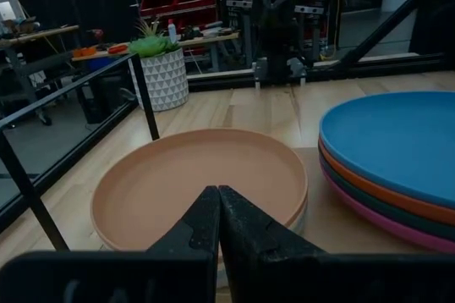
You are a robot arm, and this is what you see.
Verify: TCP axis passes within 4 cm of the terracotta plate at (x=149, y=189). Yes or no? no
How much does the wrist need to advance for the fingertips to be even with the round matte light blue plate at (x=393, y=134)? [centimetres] 18.3
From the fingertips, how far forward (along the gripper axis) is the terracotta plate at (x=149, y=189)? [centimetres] 15.9
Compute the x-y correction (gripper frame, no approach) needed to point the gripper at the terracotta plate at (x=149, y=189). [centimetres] left: 6.1 and down: 7.7
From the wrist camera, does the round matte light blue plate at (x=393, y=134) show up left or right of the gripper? right
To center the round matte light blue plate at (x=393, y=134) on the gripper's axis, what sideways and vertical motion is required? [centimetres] right: 19.9 and down: 2.4
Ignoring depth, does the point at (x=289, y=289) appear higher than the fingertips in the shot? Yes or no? no
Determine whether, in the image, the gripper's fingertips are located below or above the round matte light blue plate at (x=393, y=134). below
